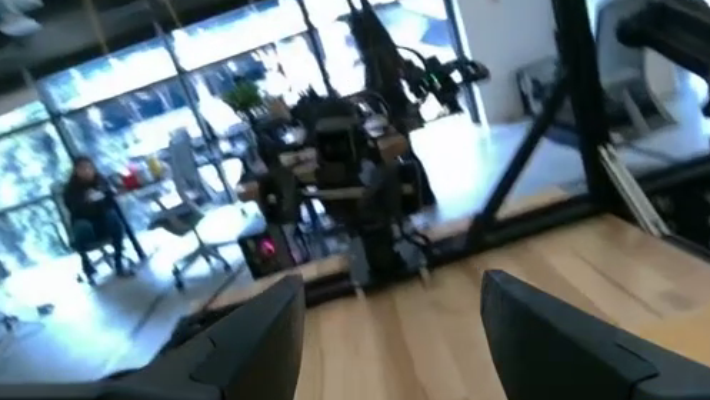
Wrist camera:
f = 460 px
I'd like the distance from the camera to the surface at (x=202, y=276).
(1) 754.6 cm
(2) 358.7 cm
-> 2
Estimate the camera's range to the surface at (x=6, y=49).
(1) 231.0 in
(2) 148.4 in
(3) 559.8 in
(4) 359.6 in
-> 2
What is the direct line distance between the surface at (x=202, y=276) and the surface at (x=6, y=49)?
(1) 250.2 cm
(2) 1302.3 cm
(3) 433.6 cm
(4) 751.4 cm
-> 1
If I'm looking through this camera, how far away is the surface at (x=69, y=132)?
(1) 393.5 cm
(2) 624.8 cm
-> 1
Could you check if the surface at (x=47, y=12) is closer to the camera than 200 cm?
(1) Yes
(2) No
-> 2
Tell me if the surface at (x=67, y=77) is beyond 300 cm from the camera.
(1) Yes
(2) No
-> 1
